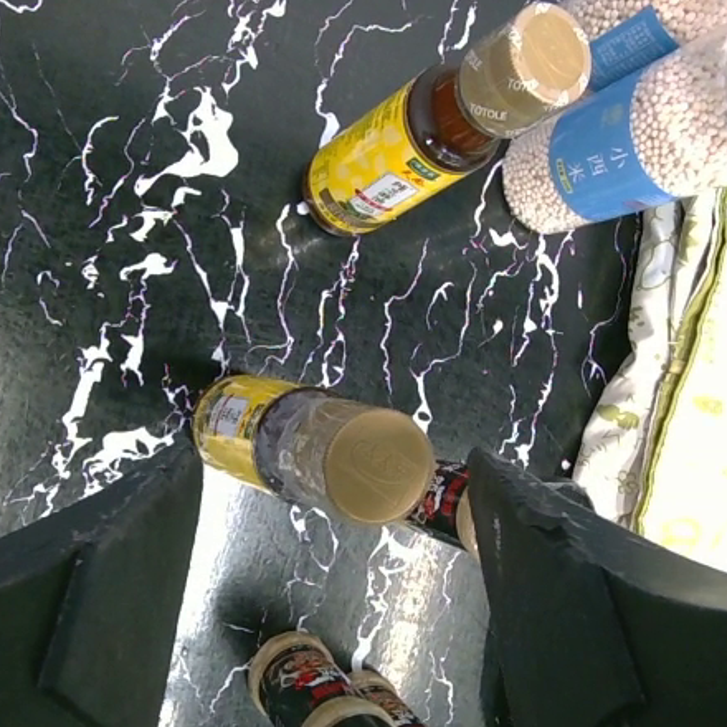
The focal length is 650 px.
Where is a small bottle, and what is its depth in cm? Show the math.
Position in the image: (435, 133)
Edge pixels: (416, 78), (477, 169)
Size in the image = sqrt((477 - 416)^2 + (169 - 78)^2) = 110 px
True size ≈ 3.6 cm
Depth = focal length * true size / size in the image = 650 * 3.6 / 110 = 21.3 cm
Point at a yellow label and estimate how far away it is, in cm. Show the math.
Position in the image: (369, 174)
Edge pixels: (351, 126), (402, 211)
Size in the image = sqrt((402 - 351)^2 + (211 - 126)^2) = 99 px
True size ≈ 3.8 cm
Depth = focal length * true size / size in the image = 650 * 3.8 / 99 = 24.9 cm
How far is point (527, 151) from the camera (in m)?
0.329
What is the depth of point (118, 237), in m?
0.274
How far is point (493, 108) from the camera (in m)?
0.183
